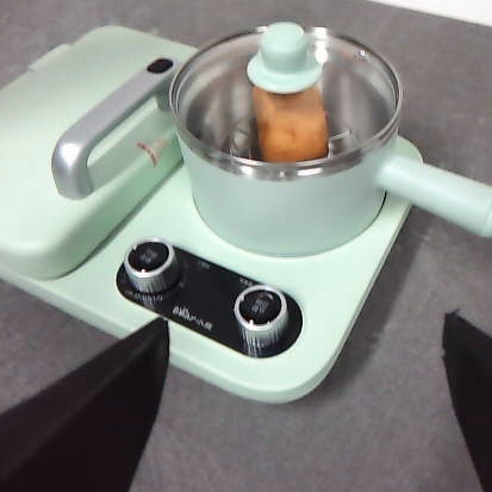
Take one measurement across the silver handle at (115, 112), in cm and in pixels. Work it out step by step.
True size ≈ 12.7 cm
Opposite edges: (58, 188), (157, 58)
Size in the image = √((157 − 58)² + (188 − 58)²) = 163 px
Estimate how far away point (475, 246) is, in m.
0.46
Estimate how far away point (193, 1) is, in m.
0.74
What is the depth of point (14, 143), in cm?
41.3
